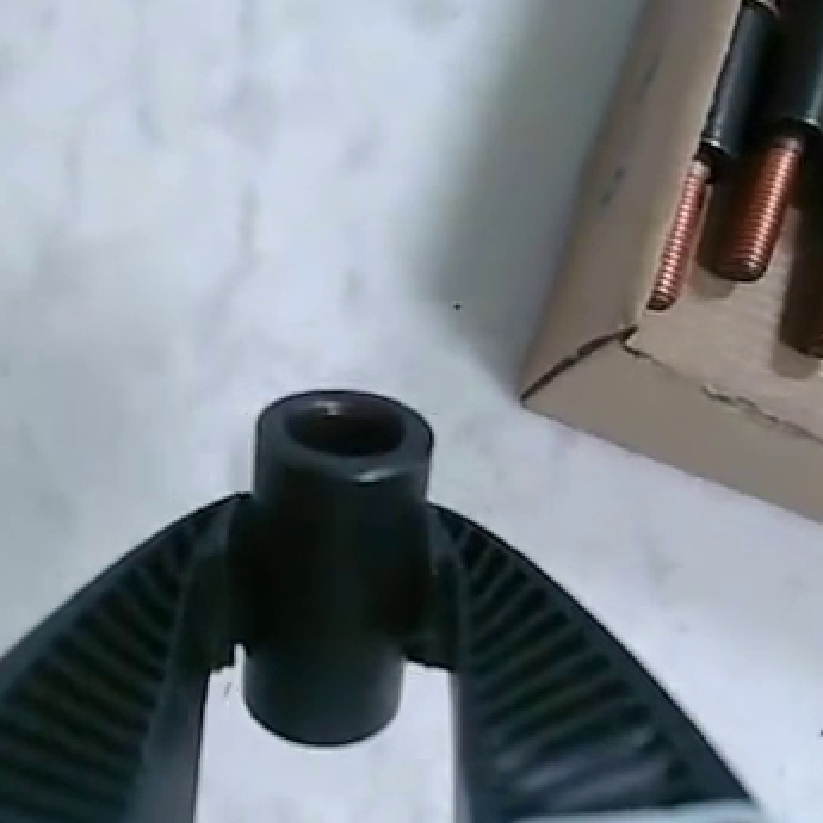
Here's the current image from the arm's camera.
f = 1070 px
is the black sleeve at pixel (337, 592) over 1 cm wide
Yes
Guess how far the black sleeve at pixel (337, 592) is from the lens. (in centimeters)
Roughly 12 cm from the viewpoint.
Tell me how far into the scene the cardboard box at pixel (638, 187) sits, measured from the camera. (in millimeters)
182 mm.
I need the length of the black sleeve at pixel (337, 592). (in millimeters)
It's about 42 mm long.
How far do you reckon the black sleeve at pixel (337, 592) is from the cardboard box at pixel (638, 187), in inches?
That's roughly 4 in.
